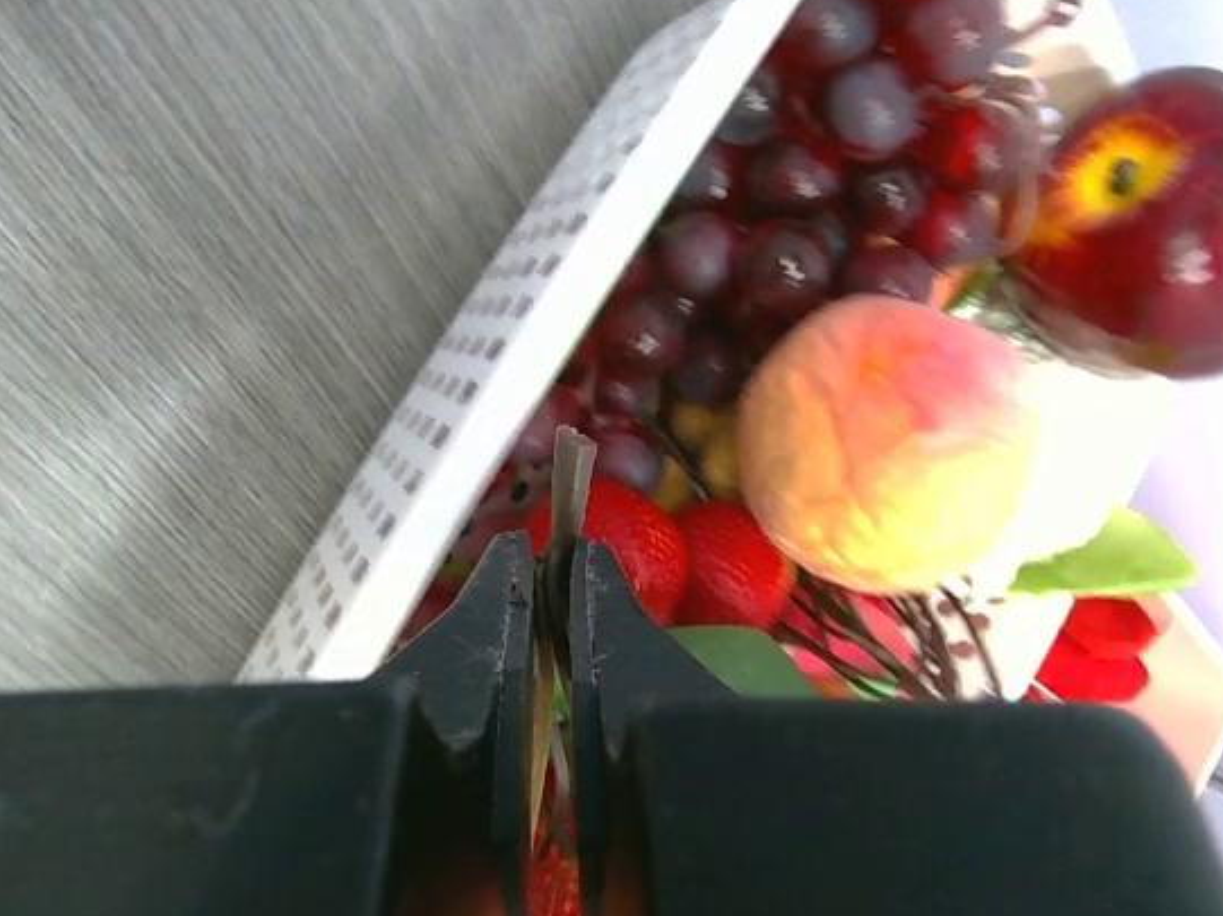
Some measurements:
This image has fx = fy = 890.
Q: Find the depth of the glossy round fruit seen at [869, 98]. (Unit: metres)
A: Somewhere near 0.179 metres.
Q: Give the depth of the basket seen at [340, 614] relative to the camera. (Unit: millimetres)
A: 173 millimetres from the camera.
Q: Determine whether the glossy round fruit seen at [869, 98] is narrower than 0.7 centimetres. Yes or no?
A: no
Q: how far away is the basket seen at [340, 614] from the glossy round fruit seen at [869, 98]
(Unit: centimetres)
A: The distance is about 14.8 centimetres.
